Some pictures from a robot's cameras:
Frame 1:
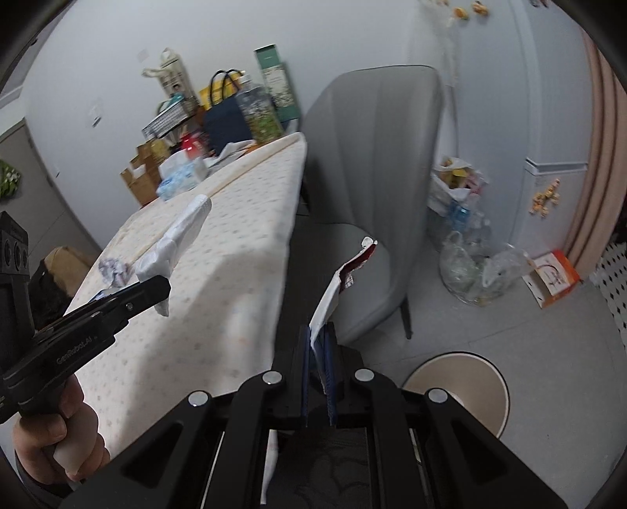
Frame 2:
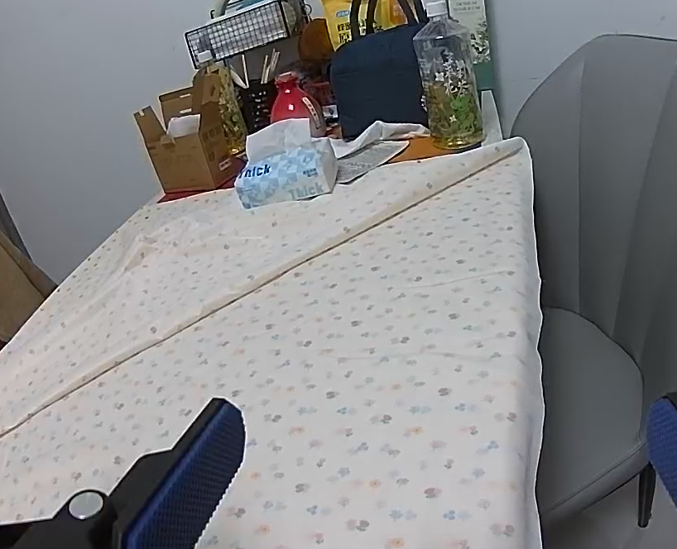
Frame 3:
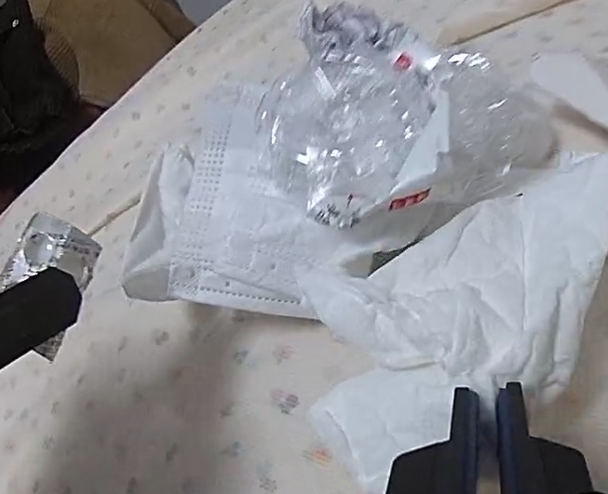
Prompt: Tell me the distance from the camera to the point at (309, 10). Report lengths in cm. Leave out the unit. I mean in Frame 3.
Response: 28.3

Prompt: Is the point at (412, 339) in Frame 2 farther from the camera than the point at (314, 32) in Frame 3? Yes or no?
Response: yes

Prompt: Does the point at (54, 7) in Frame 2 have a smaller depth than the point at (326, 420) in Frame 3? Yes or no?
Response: no

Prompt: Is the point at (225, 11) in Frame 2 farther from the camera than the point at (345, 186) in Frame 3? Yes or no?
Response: yes

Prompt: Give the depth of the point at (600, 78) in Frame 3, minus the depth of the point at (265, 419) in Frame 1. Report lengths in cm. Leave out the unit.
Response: 13.1

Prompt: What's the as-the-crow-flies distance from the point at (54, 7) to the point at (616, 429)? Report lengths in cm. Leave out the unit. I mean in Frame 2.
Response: 176.3

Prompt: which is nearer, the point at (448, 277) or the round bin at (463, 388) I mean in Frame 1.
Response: round bin at (463, 388)

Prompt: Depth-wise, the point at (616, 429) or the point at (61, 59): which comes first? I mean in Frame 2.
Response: point at (616, 429)

